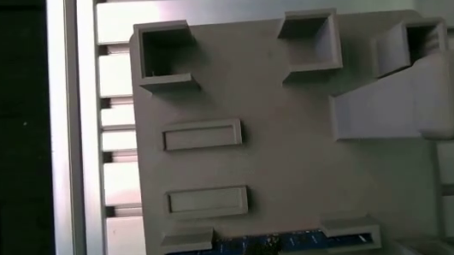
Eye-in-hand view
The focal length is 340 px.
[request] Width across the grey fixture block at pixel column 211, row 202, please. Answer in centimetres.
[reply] 2.0 cm.
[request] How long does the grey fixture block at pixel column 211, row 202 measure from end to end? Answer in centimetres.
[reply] 5.6 cm.
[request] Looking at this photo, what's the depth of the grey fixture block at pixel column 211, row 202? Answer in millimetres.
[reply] 233 mm.
